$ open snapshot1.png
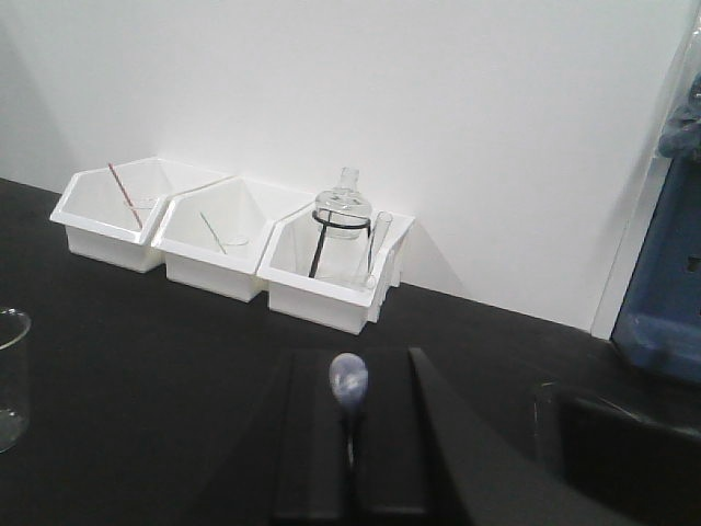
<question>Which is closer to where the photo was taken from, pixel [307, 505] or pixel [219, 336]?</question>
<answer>Pixel [307, 505].</answer>
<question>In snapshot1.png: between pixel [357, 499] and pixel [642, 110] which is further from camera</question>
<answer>Pixel [642, 110].</answer>
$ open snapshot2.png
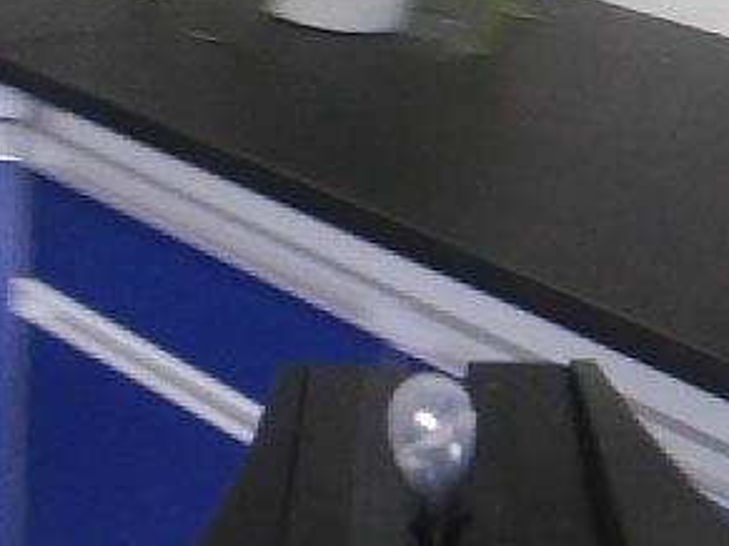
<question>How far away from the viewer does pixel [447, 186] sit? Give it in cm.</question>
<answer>About 88.7 cm.</answer>
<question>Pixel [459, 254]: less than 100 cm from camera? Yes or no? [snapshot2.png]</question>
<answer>Yes.</answer>
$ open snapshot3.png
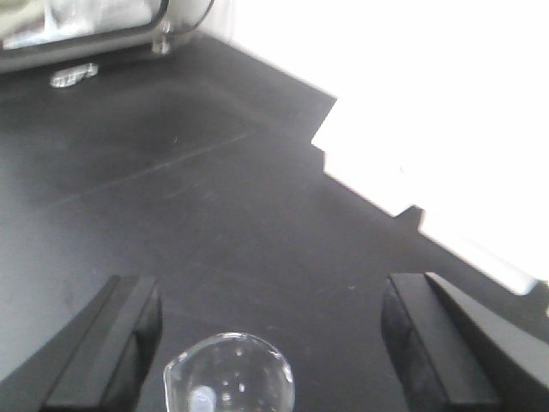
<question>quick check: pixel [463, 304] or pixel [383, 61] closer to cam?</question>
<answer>Pixel [463, 304].</answer>
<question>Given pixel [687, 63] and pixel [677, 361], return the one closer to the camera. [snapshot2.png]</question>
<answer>Pixel [677, 361].</answer>
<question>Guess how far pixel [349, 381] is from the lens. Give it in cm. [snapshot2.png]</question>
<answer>About 11.3 cm.</answer>
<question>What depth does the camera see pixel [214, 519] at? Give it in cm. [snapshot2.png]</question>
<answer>About 9.7 cm.</answer>
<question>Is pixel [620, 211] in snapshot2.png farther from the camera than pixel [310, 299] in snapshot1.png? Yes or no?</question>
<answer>Yes.</answer>
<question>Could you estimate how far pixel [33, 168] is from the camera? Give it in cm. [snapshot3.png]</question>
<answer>About 59.5 cm.</answer>
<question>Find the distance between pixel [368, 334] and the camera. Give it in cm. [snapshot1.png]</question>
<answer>About 71.1 cm.</answer>
